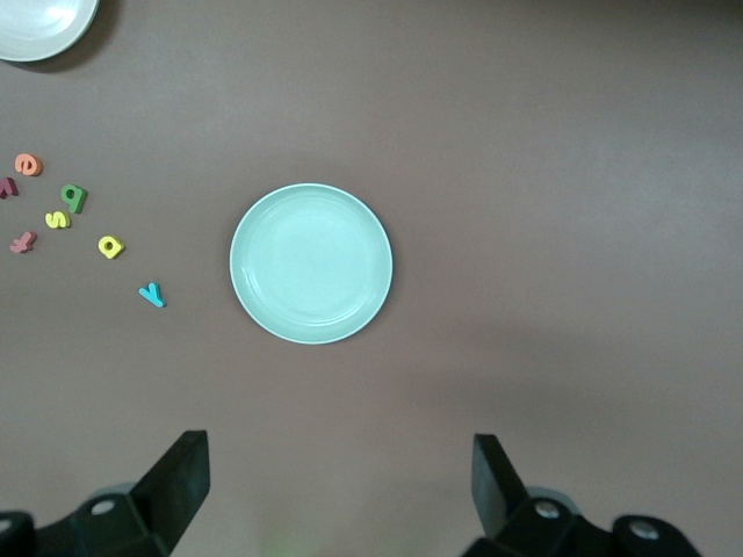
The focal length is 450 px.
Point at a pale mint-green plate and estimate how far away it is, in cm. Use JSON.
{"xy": [310, 254], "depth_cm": 56.7}
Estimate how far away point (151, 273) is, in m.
0.578
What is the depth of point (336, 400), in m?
0.610
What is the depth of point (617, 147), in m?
0.549
